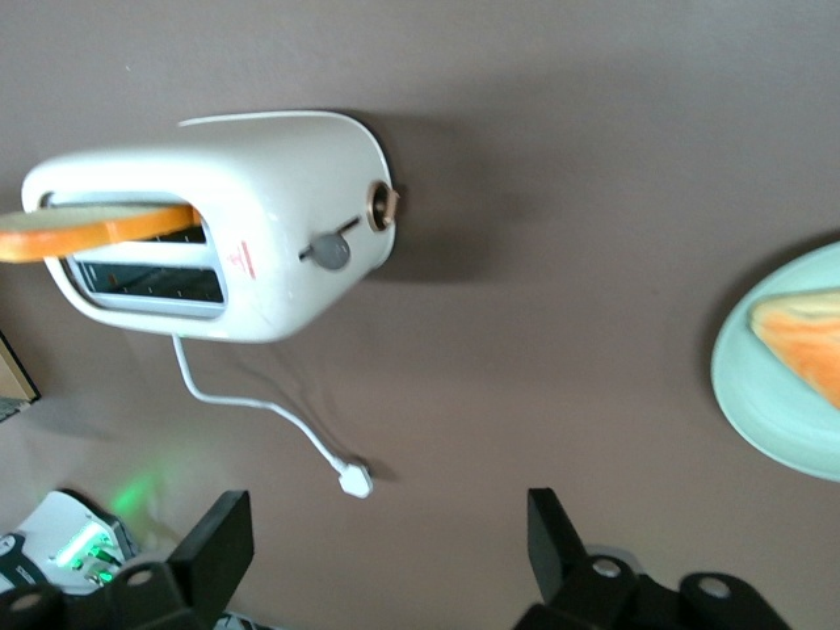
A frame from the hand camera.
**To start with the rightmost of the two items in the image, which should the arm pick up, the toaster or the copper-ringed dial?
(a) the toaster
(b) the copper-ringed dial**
(b)

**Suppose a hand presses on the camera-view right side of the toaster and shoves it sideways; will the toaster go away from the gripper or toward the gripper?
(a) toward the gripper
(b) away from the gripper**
(b)

